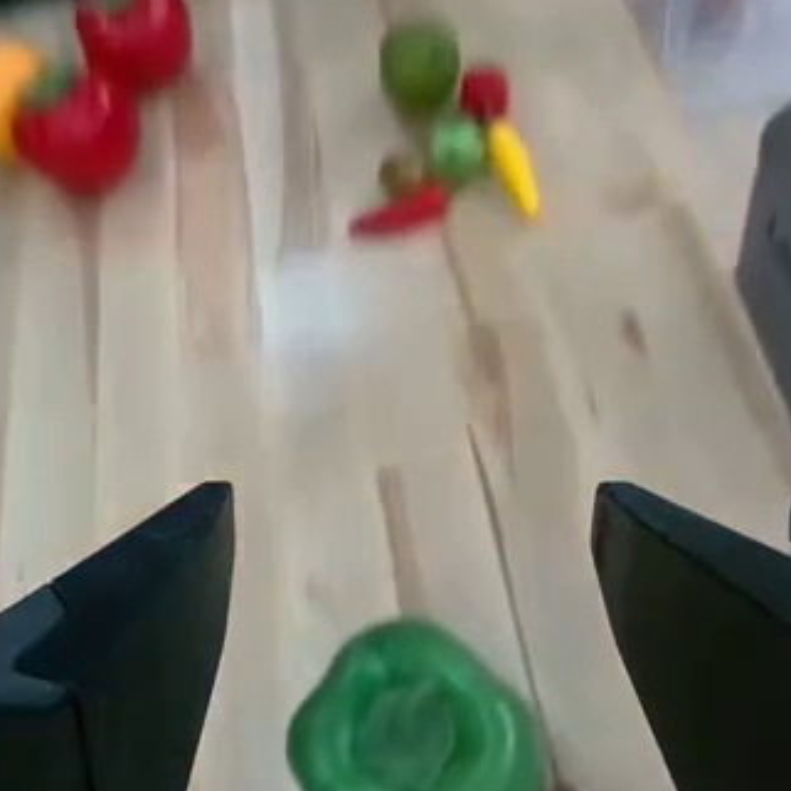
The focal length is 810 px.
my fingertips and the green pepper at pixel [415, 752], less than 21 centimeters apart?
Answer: yes
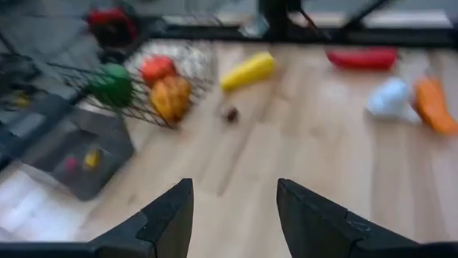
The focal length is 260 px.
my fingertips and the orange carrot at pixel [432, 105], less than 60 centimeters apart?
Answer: yes
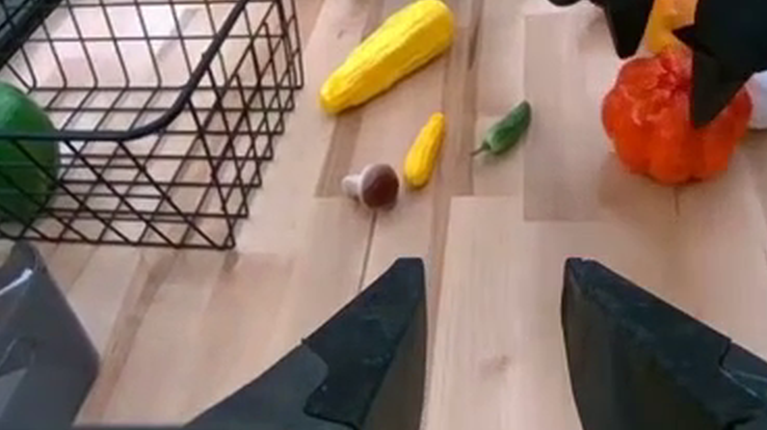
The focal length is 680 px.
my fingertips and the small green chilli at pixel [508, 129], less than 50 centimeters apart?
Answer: yes
